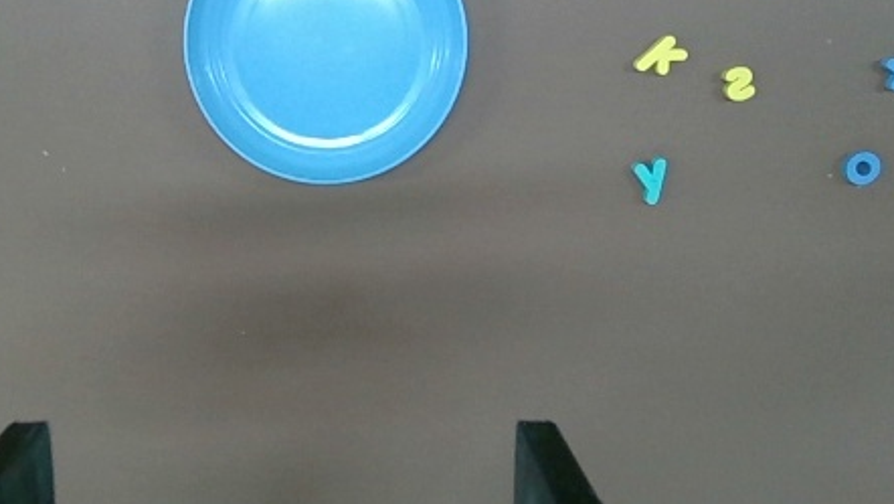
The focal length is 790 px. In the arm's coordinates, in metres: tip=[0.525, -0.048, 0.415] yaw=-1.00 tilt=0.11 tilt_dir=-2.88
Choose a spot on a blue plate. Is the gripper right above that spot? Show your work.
Blue plate: pixel (326, 33)
Spot straight below the gripper: (340, 118)
Offset right in the image ≈ -0.009 m
Offset up in the image ≈ 0.062 m
Image right, in the arm's axes = (cos(yaw), sin(yaw)) = (cos(-1.00), sin(-1.00)) = (0.540, -0.841)
Image up, in the arm's axes = (-sin(yaw), cos(yaw)) = (0.841, 0.540)
Move = offset right × image right + offset up × image up = -0.009 × (0.540, -0.841) + 0.062 × (0.841, 0.540) = (0.047, 0.041) m
New position = tip + move = (0.525, -0.048) + (0.047, 0.041) = (0.572, -0.007) m
Distance to move = √(0.047² + 0.041²) = 0.062 m
Lined up (within 0.02 m)? 0.062 ≥ 0.02, so no
